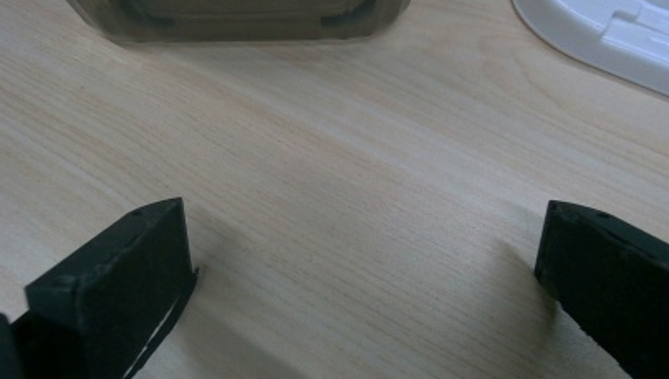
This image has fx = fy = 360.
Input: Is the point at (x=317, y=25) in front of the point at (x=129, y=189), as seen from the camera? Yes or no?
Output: No.
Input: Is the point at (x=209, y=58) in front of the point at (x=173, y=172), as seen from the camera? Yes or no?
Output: No.
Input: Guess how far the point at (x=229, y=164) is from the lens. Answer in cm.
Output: 11.3 cm.
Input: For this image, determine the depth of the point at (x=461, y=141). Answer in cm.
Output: 11.8 cm.
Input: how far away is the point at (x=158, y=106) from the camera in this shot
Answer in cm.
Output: 12.3 cm.
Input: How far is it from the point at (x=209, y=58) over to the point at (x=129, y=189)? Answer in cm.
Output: 5.7 cm.
